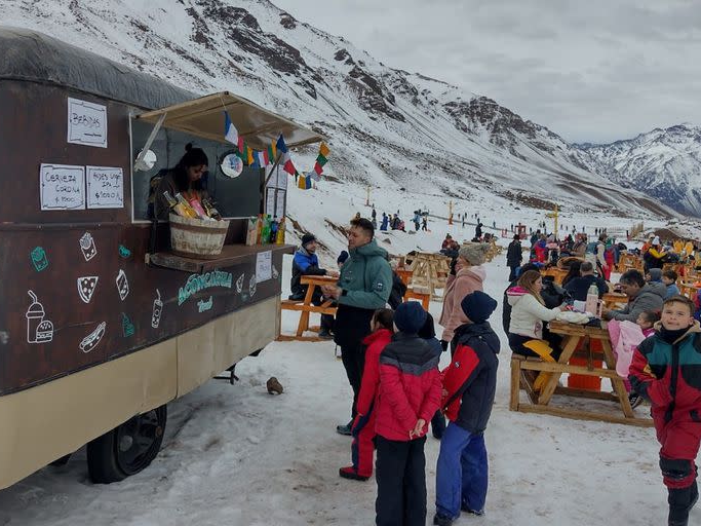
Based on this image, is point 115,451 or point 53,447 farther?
point 115,451

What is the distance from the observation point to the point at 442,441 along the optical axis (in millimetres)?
4249

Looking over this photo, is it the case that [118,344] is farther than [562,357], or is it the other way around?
[562,357]

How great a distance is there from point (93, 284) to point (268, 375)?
405cm

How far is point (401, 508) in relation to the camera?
393 cm

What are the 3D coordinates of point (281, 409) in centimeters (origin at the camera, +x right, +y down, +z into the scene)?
(-72, 152, 653)

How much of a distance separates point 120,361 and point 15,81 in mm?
1840

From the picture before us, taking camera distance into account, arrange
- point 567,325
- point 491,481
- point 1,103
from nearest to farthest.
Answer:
1. point 1,103
2. point 491,481
3. point 567,325

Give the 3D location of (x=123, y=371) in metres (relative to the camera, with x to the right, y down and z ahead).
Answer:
(-1.52, 0.72, 4.19)

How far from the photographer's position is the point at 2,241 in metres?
3.22

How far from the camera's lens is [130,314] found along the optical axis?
4232 mm

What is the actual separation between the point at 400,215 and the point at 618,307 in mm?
42682

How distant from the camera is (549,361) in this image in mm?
6681

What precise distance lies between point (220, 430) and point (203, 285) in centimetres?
152

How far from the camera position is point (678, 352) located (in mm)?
3993

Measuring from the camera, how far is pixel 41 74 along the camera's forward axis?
335 centimetres

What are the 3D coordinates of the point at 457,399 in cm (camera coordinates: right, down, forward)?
(71, 90, 417)

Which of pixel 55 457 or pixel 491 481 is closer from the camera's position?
pixel 55 457

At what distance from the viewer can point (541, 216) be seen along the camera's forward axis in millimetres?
68963

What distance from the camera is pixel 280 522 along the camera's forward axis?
4.26m

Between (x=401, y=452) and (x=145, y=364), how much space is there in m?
1.92

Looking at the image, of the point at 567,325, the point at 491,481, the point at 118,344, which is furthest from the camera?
the point at 567,325

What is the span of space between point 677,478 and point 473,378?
4.78 ft
